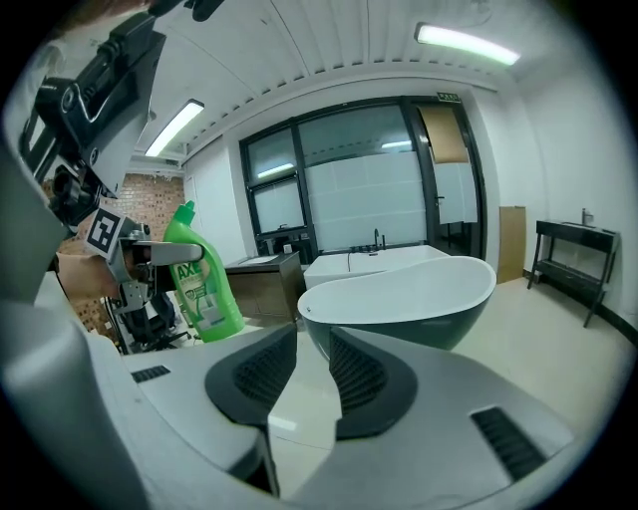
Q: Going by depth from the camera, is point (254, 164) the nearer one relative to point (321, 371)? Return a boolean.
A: False
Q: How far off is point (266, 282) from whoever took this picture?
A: 1.29 m.
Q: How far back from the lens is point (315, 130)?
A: 1.69 m.
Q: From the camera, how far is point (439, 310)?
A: 0.91 m.
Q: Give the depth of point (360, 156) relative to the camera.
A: 1.65 m.
